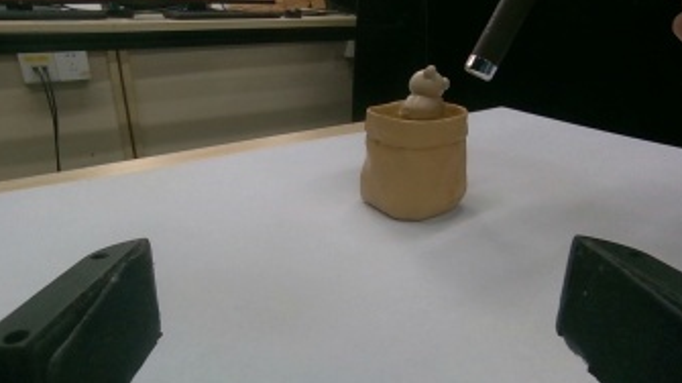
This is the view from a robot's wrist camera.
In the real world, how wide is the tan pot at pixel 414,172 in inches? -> 2.9
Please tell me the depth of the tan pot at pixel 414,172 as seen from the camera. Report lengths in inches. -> 12.5
